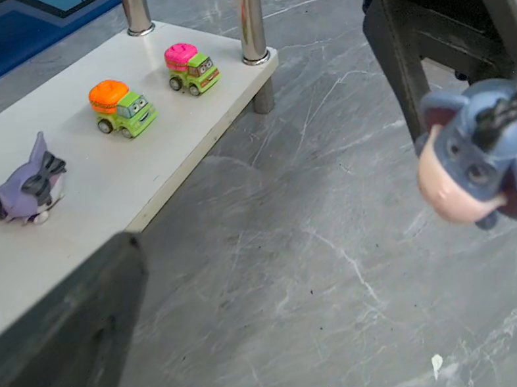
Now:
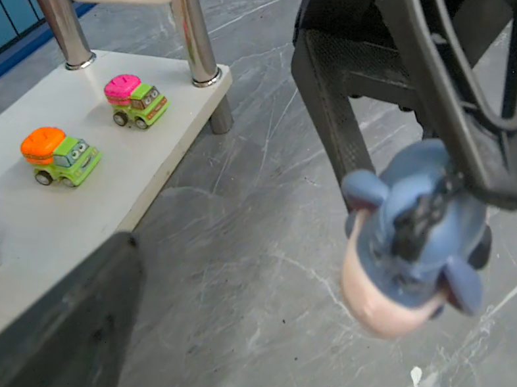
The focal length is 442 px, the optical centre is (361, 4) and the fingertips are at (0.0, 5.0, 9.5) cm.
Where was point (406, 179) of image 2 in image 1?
[484, 93]
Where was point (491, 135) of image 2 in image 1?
out of view
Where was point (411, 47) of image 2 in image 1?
out of view
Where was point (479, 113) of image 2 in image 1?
out of view
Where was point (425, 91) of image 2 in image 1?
[505, 26]
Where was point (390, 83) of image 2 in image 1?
[453, 47]
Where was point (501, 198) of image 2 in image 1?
out of view
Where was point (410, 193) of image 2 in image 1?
[489, 99]
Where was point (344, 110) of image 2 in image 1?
[414, 59]
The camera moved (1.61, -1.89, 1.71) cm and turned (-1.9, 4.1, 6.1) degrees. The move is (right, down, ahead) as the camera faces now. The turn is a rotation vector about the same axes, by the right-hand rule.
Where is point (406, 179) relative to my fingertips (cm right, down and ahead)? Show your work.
Match in image 1: (484, 93)
Lens distortion: small
Without the rotation = (484, 93) rotated by (1.9, -4.1, -6.1) degrees = (458, 65)
Shift in y = 65 - 179 = -114 px
Pixels from centre = 65 - 4 = 61 px
Depth = (focal length * move down - pixels from centre * move ahead) / shift = (442 * (-1.89) - 61 * 1.71) / (-114) = (-835.38 - 104.31) / (-114) = -939.69 / (-114) = 8.2 cm
Right of the camera ~ 0.9 cm
Down from the camera ~ 3.1 cm
Offset = (right, down, depth) - fingertips = (0.9, 3.1, 8.2) - (0.0, 5.0, 9.5) = (0.9, -1.9, -1.3) cm
Between the fingers? no
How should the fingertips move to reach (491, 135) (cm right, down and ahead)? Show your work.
Match in image 1: out of view, so can't triangulate
Depth by eye ~ 8.7 cm
Right of the camera ~ 2.6 cm
Down from the camera ~ 2.4 cm
Offset = (right, down, depth) - fingertips = (2.6, 2.4, 8.7) - (0.0, 5.0, 9.5) = (2.6, -2.6, -0.8) cm
Between the fingers? no
